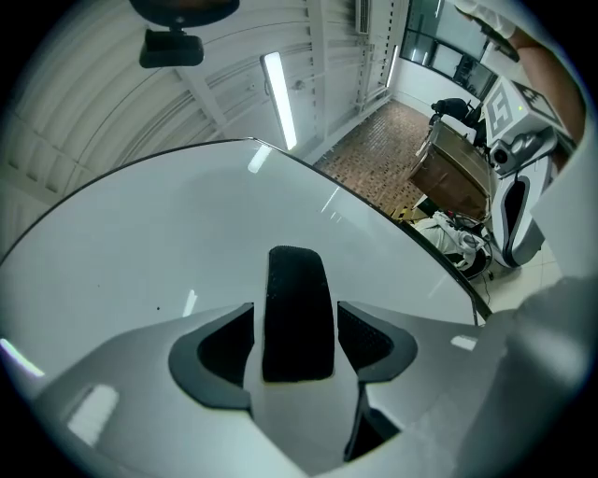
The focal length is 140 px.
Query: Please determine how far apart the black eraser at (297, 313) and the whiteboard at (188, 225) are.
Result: about 6.5 inches
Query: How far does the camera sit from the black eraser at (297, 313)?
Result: about 3.9 inches
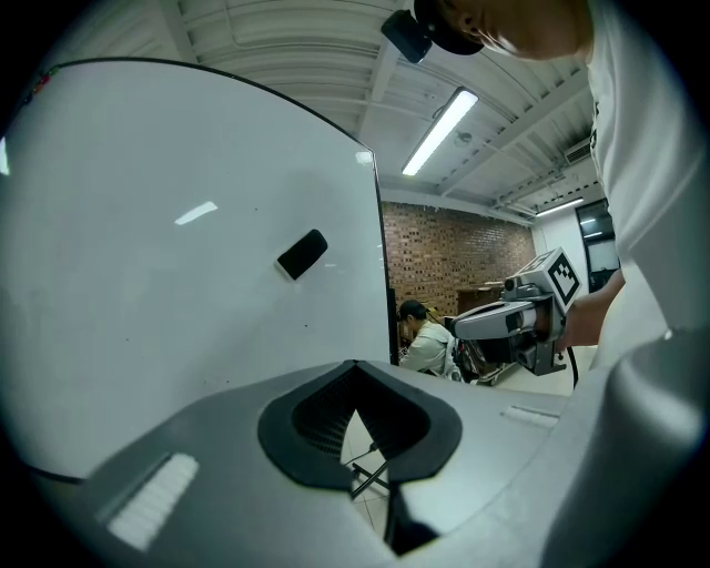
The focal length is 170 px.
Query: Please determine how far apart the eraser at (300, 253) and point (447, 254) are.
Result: about 115.4 inches
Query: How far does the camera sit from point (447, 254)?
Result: about 105.2 inches
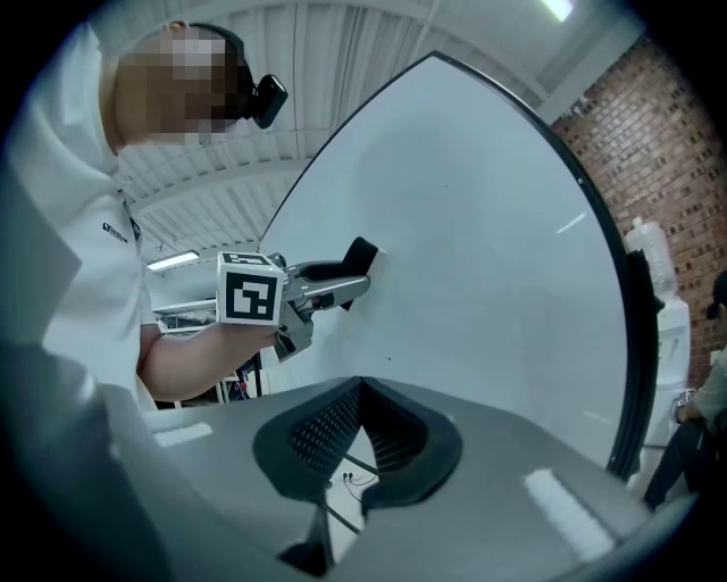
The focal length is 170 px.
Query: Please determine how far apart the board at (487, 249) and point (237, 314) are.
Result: about 11.4 inches
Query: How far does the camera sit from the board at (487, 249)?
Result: about 6.8 inches
